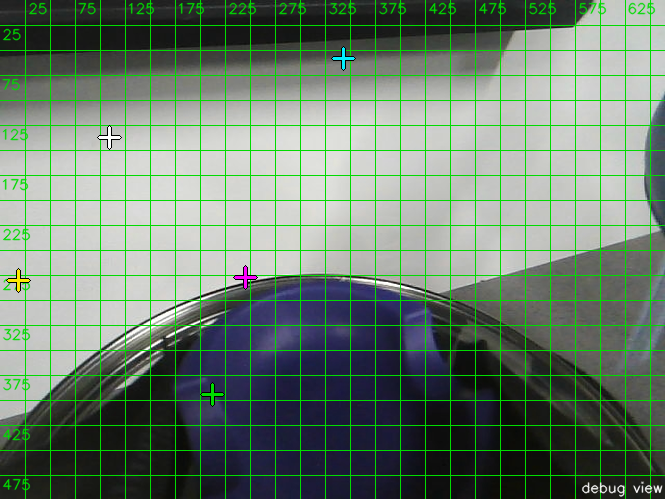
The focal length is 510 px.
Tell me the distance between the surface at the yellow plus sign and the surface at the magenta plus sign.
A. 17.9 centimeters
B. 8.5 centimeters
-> A.
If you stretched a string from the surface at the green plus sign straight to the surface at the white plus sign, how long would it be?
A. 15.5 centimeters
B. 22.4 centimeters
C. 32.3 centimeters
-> C.
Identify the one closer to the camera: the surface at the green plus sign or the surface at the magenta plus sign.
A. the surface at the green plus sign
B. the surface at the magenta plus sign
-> A.
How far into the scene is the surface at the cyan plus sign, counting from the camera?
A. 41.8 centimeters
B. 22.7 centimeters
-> A.
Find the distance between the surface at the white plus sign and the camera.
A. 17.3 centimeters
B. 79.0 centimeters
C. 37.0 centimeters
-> C.
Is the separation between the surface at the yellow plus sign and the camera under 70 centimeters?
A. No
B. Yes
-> B.
